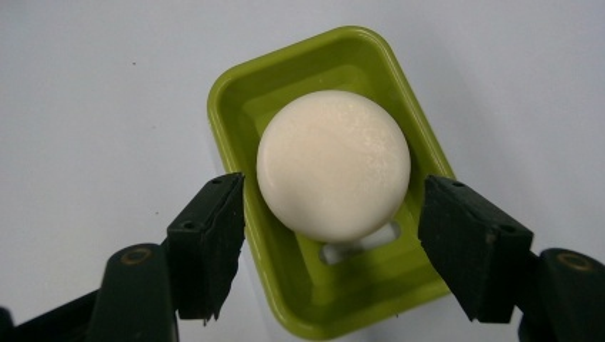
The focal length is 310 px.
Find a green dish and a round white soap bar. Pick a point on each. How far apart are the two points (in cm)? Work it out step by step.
Green dish: pixel (328, 299), depth ≈ 14.1 cm
Round white soap bar: pixel (333, 161), depth ≈ 12.3 cm
Gap in the image plane ≈ 6.3 cm
Depth gap = 14.1 - 12.3 = 1.8 cm
Distance = √(gap in the image plane² + depth gap²) = √(6.3² + 1.8²) = 6.6 cm
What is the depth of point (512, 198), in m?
0.160
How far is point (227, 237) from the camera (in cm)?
8.1
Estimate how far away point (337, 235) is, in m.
0.123
